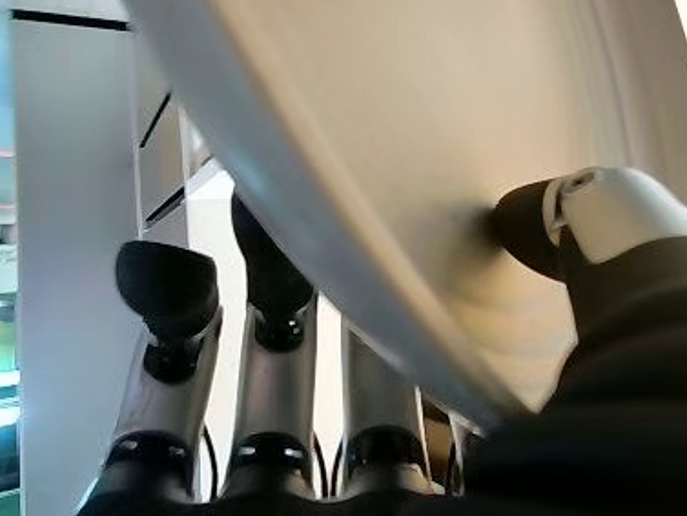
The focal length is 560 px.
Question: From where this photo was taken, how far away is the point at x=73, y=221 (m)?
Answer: 1.51

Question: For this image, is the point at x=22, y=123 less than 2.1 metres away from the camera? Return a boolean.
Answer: true

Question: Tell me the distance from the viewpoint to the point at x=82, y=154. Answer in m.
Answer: 1.53

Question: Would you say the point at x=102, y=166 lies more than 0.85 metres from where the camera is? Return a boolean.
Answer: true

